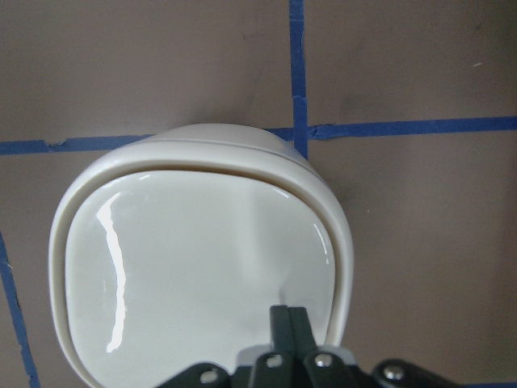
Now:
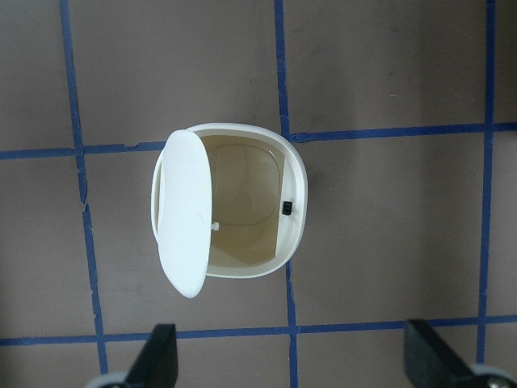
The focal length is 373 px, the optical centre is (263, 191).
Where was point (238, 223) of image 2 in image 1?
hidden
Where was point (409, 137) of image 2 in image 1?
[495, 132]
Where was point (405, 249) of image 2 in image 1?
[470, 294]
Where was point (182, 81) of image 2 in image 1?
[129, 37]
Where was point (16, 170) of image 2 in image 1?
out of view
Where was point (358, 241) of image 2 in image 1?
[402, 283]
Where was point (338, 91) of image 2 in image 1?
[390, 57]
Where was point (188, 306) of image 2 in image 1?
hidden
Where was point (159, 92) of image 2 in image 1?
[93, 56]
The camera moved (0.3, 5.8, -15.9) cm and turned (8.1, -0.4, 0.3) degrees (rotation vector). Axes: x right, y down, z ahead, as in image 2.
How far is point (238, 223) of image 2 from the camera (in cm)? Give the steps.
Match in image 1: hidden, so can't triangulate
Depth by eye ≈ 41.3 cm
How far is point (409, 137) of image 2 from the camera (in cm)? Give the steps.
Match in image 1: (495, 132)
Lens distortion: small
Corrected for the turn = (495, 132) rotated by (-8.1, 0.4, -0.3) degrees = (496, 184)
Parallax in x = 496 - 409 = 87 px
Pixels from centre = 496 - 263 = 233 px
Depth = (focal length · move right - pixels from centre · move ahead) / parallax = (373 · 0.3 - 233 · (-15.9)) / 87 = (111.9 - (-3704.7)) / 87 = 3816.6 / 87 = 43.9 cm
